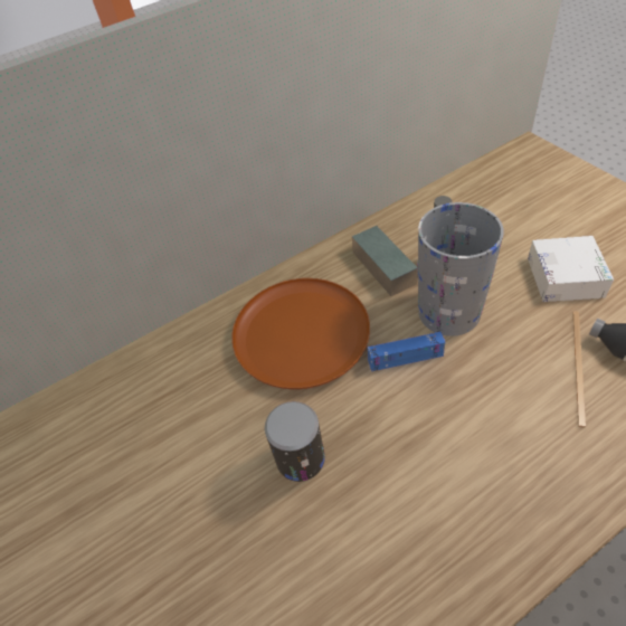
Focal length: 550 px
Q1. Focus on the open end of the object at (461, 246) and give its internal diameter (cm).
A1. 11.7 cm

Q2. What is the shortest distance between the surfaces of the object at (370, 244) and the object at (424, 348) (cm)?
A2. 12.8 cm

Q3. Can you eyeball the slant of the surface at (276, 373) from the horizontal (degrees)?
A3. 2°

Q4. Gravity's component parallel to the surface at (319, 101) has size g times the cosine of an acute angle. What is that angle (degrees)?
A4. 0°

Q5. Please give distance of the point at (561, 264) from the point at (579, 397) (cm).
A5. 24.6 cm

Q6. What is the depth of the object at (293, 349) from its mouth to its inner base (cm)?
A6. 1.7 cm

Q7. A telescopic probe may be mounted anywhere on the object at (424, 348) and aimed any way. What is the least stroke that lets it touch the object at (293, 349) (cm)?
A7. 0.7 cm

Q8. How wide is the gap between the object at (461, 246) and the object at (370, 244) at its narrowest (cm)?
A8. 2.9 cm

